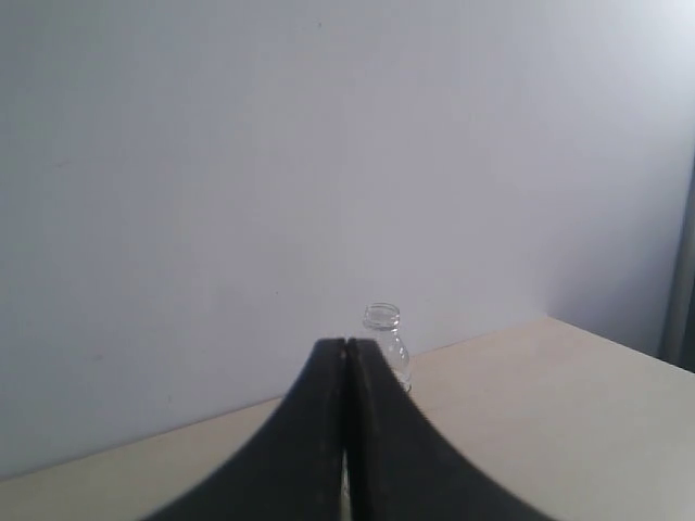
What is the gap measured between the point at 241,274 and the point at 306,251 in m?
0.100

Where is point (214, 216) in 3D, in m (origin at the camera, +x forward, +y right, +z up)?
(0.671, -0.164, 0.025)

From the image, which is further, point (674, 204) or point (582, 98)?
point (674, 204)

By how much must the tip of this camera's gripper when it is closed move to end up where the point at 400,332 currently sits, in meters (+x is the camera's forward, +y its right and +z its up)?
(0.783, 0.091, -0.131)

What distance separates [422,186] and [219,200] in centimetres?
33.2

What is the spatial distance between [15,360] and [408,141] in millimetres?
578

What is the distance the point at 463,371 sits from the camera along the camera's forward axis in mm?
893

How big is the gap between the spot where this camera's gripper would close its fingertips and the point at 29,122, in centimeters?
55.0

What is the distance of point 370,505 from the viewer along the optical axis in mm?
63

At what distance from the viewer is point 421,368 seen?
35.51 inches

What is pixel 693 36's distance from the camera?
115.0 centimetres

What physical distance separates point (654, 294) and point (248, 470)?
151.5 cm

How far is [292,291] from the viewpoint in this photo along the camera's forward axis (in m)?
0.763

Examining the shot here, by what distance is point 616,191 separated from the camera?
114.6 centimetres

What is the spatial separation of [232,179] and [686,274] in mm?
1281

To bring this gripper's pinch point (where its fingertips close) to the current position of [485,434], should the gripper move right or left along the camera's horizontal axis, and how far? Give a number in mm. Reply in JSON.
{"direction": "right", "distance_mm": 188}

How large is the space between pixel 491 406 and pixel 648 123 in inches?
29.22

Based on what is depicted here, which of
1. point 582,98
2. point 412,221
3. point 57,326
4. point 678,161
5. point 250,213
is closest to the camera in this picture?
point 57,326

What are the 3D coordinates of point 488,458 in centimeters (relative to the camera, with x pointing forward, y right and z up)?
(67.9, 18.0, -28.0)

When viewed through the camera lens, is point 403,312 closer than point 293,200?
No

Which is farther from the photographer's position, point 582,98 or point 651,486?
point 582,98

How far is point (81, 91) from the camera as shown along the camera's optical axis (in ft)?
1.840

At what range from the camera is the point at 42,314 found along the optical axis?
59.5 cm

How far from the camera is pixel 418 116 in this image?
806mm

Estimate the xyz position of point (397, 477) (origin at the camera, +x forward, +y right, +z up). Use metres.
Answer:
(0.068, 0.007, -0.030)

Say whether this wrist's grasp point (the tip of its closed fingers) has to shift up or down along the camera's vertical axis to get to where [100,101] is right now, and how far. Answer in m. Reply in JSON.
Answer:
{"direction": "up", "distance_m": 0.175}

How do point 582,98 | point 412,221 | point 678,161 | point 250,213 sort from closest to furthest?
point 250,213, point 412,221, point 582,98, point 678,161
